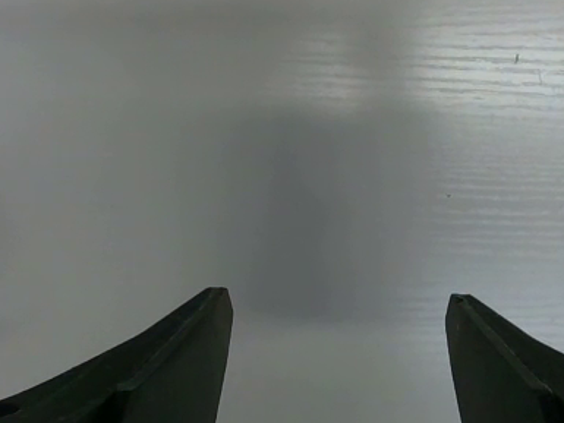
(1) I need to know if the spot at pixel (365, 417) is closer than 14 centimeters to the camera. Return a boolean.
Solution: False
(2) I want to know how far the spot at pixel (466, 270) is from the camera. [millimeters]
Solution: 251 millimeters.
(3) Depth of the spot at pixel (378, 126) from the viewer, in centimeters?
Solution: 24.2 centimeters.
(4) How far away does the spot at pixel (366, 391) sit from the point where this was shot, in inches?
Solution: 10.8 inches.
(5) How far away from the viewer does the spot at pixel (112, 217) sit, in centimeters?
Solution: 27.2 centimeters.
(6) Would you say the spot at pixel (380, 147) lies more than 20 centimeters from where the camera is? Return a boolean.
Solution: True
